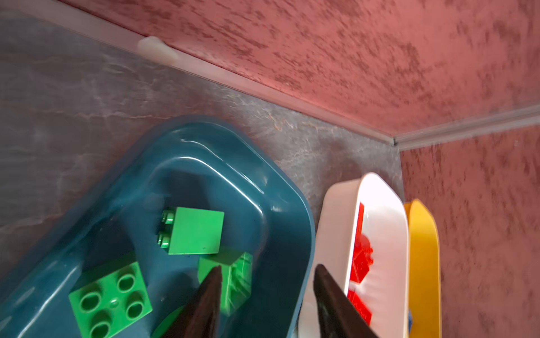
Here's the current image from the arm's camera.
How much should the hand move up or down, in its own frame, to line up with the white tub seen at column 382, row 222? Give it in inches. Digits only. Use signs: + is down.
5.8
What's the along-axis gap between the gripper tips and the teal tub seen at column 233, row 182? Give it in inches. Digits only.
4.3
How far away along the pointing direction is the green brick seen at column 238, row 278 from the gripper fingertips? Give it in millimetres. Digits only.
34
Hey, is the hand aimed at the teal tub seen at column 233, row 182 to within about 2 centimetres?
No.
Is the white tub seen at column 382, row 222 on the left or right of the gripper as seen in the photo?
right
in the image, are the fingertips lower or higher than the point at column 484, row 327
Higher.
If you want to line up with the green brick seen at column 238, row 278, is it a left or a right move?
left
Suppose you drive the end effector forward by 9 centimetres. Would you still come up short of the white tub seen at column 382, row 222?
Yes.
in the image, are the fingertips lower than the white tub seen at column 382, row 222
Yes.
